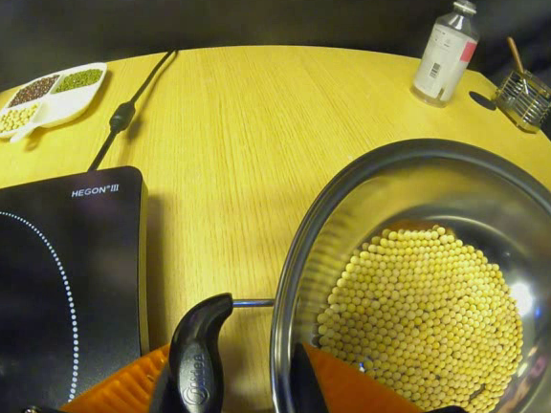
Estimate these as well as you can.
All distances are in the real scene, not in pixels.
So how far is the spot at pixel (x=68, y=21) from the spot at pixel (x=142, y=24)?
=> My estimate is 0.119 meters.
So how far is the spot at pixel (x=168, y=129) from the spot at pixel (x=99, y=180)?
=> My estimate is 0.125 meters.
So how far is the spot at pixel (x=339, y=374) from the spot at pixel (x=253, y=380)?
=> My estimate is 0.077 meters.
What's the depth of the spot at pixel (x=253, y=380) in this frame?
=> Roughly 0.155 meters from the viewpoint.
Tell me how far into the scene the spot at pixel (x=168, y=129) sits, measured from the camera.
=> The spot at pixel (x=168, y=129) sits about 0.279 meters away.
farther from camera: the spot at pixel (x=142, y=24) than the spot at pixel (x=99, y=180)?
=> Yes.
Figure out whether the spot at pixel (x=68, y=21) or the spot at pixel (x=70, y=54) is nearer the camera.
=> I'd say the spot at pixel (x=68, y=21).
